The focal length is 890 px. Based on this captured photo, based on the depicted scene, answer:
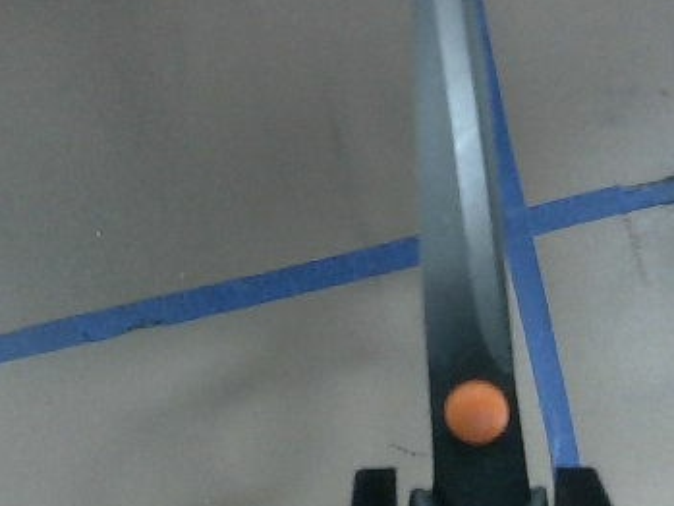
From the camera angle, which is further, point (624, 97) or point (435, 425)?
point (624, 97)

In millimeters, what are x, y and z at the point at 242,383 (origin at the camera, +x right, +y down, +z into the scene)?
(-32, 44, 304)

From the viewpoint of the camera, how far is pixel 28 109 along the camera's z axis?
0.963 feet

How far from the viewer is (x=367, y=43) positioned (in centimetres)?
29.1

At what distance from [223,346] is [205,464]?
0.136 ft

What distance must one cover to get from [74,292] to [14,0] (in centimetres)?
9.3

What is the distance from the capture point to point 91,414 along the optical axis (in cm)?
30.4

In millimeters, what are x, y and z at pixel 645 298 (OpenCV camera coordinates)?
(106, 15, 299)

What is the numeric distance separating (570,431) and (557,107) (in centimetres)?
11.1

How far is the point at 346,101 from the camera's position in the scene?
11.53 inches

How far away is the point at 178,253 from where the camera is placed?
297mm

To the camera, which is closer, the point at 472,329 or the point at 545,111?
the point at 472,329

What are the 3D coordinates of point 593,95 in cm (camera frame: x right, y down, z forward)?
(8.4, -5.2, 29.1)

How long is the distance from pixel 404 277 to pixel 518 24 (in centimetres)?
9.0

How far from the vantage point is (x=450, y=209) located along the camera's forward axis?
14.4 cm

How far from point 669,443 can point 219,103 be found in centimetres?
19.3

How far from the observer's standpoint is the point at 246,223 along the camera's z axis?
296mm

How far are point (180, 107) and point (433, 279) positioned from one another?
0.554ft

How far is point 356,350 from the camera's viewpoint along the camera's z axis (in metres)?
0.302

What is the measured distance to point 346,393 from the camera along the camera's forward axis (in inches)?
11.95

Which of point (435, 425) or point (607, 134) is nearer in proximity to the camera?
point (435, 425)
